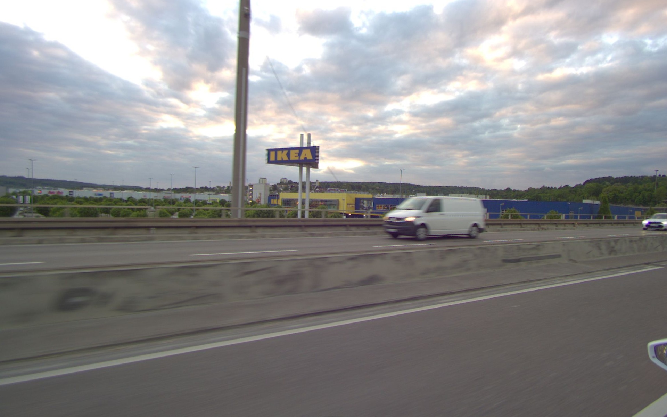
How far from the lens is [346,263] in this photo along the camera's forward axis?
6.01 meters

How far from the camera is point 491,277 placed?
729 cm

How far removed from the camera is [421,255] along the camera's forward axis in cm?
691

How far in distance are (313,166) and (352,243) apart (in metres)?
67.9

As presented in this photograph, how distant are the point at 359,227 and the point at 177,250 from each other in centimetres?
970

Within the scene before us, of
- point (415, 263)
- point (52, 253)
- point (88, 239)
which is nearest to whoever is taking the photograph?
point (415, 263)

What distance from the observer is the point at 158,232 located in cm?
1286

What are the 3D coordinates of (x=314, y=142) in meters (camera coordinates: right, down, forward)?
(-4.46, -13.63, 71.21)

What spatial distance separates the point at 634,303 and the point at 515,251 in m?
2.84

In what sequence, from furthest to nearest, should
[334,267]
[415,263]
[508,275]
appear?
[508,275] > [415,263] > [334,267]

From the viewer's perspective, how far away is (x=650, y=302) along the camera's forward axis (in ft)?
19.0

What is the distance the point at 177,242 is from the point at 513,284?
34.2 feet

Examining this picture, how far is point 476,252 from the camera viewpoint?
7.74 m

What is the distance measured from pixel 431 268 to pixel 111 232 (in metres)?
11.1

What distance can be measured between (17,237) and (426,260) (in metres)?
12.0

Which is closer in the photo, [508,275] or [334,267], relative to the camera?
[334,267]

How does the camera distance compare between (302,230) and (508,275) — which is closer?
(508,275)

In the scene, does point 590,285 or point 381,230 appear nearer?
point 590,285

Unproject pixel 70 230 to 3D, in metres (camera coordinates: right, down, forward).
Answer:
(-8.95, 0.62, 11.51)

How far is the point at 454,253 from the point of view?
24.1 ft

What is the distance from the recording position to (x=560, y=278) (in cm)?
790

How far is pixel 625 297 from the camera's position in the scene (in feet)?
20.0

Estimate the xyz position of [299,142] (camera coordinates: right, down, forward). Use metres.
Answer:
(-7.79, -14.21, 73.43)
